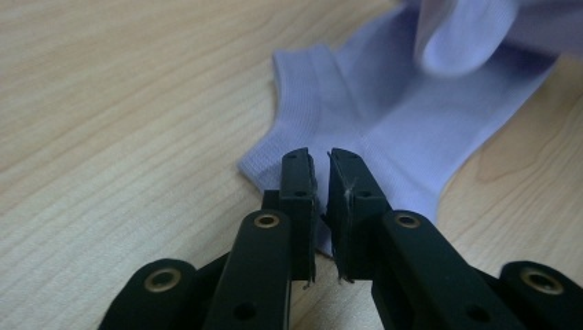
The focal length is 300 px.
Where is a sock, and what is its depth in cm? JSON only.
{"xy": [363, 105], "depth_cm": 12.6}
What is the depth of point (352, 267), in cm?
7.5
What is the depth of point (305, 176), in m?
0.082
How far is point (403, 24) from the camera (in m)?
0.157
